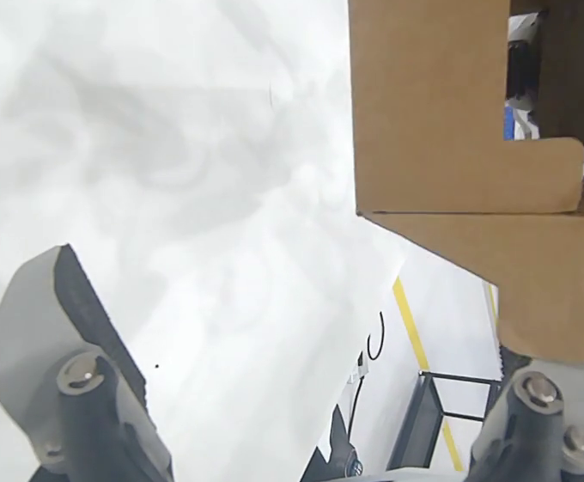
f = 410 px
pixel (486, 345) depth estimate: 324.4 centimeters
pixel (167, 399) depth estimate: 25.5 centimeters
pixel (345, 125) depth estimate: 45.2 centimeters
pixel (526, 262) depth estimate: 10.0 centimeters
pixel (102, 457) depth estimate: 6.3 centimeters
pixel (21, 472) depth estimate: 18.6 centimeters
